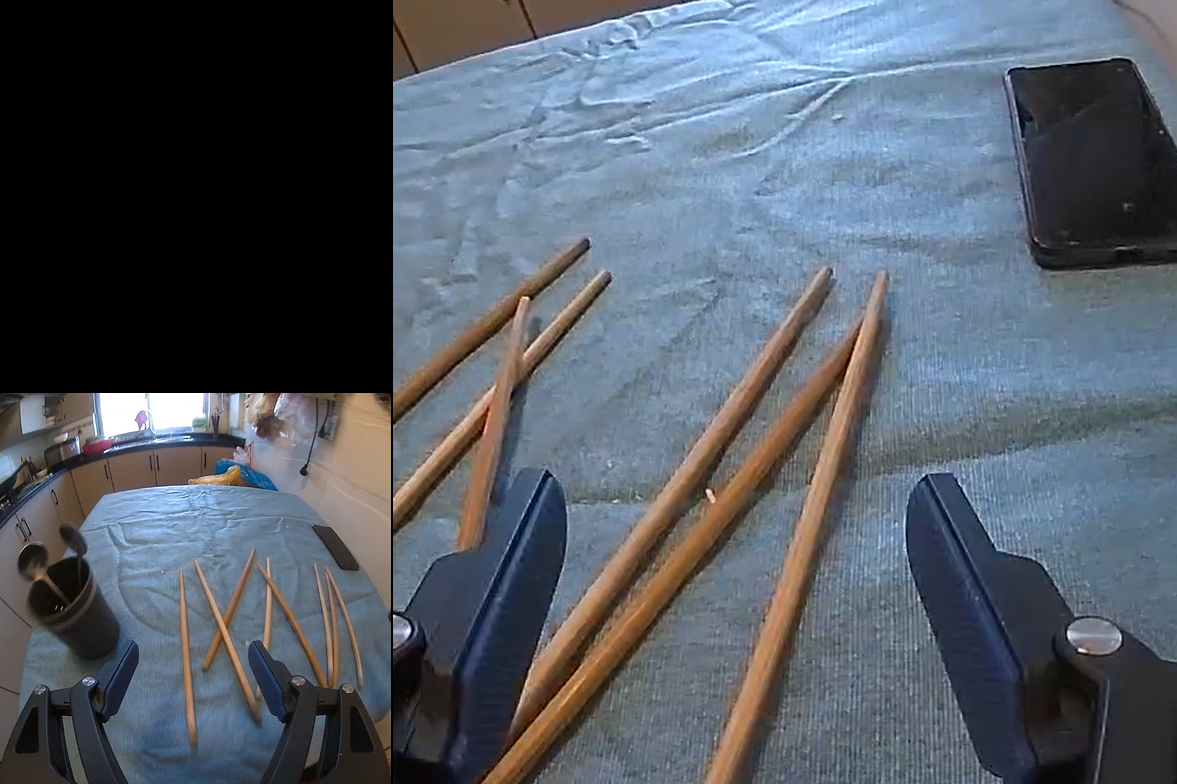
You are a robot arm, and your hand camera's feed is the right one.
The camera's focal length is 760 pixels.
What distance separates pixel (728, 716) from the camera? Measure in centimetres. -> 18.9 cm
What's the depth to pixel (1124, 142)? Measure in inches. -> 12.1 in
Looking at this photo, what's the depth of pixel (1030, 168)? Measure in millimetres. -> 315 mm
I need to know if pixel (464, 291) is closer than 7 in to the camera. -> No
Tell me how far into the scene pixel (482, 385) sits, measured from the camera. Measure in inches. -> 11.9 in
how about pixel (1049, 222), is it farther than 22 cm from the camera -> Yes
